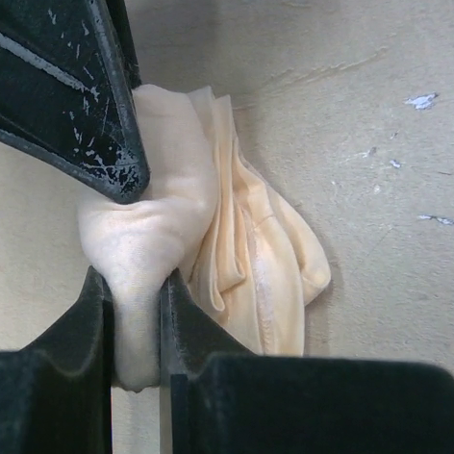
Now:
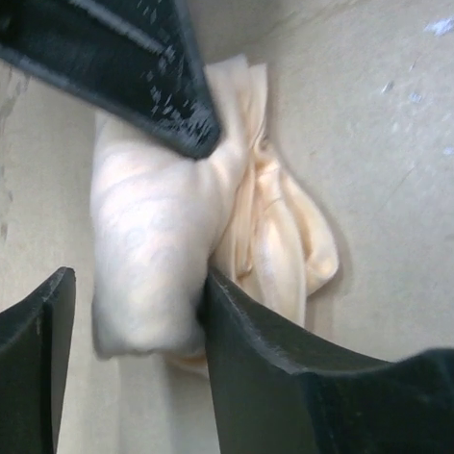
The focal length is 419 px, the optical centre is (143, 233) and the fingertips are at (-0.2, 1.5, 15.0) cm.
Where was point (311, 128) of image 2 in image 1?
[298, 181]
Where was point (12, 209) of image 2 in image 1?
out of view
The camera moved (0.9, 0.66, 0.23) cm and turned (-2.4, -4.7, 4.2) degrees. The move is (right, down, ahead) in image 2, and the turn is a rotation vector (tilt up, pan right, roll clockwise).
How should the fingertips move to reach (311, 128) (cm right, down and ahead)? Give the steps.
In image 1: (298, 181)
Lens distortion: small
Corrected for the turn = (298, 181) rotated by (2.4, 4.7, -4.2) degrees = (334, 148)
Shift in x = 334 - 311 = 23 px
Pixels from centre = 334 - 143 = 191 px
Depth = (focal length * move right - pixels from centre * move ahead) / shift = (419 * 0.9 - 191 * 0.23) / 23 = (377.1 - 43.93) / 23 = 333.17 / 23 = 14.5 cm
Right of the camera = (x - centre x) * depth / focal length = (311 - 143) * 14.5 / 419 = 5.8 cm
Down from the camera = (y - centre y) * depth / focal length = (128 - 233) * 14.5 / 419 = -3.6 cm
From the fingertips = (right, down, depth) - fingertips = (5.8, -3.6, 14.5) - (-0.2, 1.5, 15.0) = (6.0, -5.1, -0.5) cm
Between the fingers? no
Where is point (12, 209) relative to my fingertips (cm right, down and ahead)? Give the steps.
In image 1: out of view, so can't triangulate
Depth by eye ~ 23.1 cm
Right of the camera = (x - centre x) * depth / focal length = (12 - 143) * 23.1 / 419 = -7.2 cm
Down from the camera = (y - centre y) * depth / focal length = (209 - 233) * 23.1 / 419 = -1.3 cm
From the fingertips = (right, down, depth) - fingertips = (-7.2, -1.3, 23.1) - (-0.2, 1.5, 15.0) = (-7.0, -2.8, 8.1) cm
Between the fingers? no
